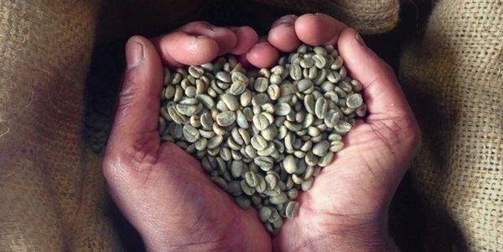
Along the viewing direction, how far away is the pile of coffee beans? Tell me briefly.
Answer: The camera sees the pile of coffee beans at a depth of 42.8 centimeters.
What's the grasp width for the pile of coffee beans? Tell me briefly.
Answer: To grasp the pile of coffee beans, the gripper must open about 10.3 centimeters.
